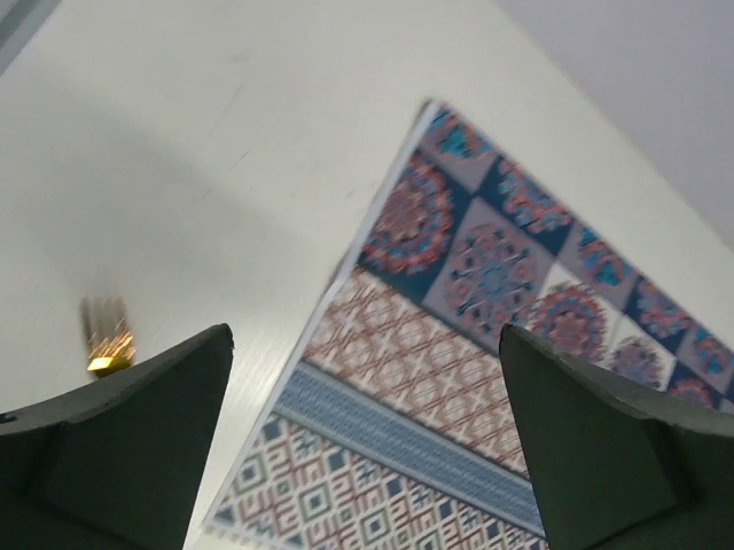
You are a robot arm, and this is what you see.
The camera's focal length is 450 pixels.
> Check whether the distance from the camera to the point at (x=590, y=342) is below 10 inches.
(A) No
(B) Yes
A
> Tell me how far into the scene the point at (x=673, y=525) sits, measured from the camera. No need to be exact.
3 inches.
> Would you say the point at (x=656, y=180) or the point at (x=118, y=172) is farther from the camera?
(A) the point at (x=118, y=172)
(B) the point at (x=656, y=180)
B
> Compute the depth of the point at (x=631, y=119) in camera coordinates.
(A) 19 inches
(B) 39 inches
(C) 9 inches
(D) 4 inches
A
